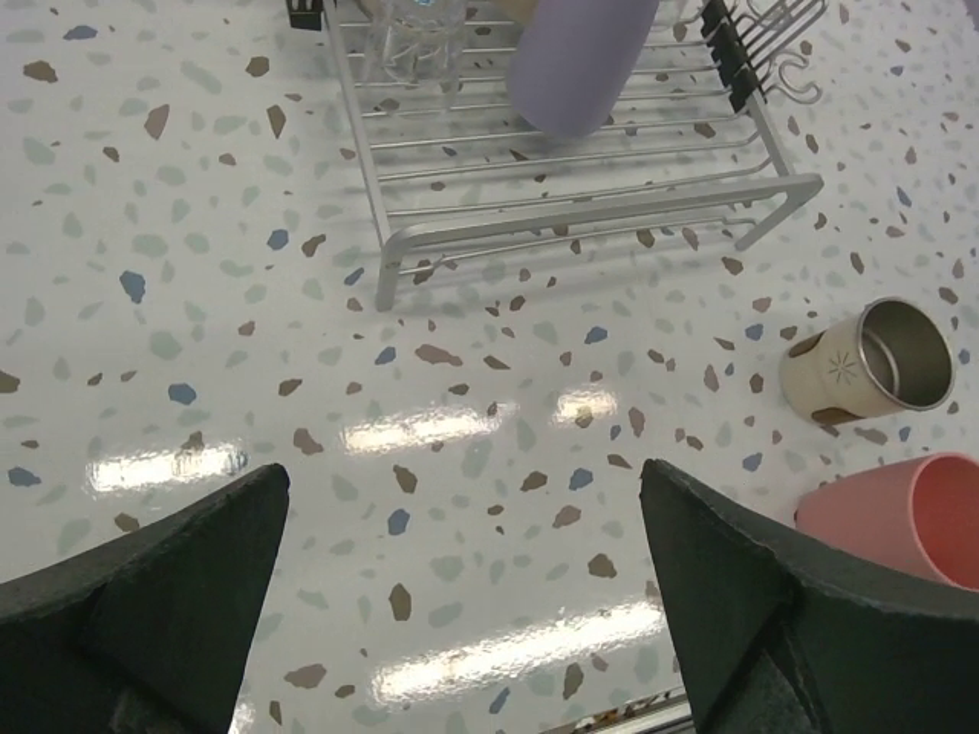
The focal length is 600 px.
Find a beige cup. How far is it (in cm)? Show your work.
Position in the image: (858, 352)
Endpoints: (858, 315), (874, 416)
Size in the image = √((874 - 858)² + (416 - 315)²) = 102 px
Actual size ≈ 6.9 cm
Distance from the camera = focal length × actual size / size in the image = 600 × 6.9 / 102 = 40.6 cm
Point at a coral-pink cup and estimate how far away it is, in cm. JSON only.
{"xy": [906, 516], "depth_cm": 32.5}
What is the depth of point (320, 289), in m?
0.383
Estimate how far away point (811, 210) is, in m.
0.514
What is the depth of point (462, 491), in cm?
37.0
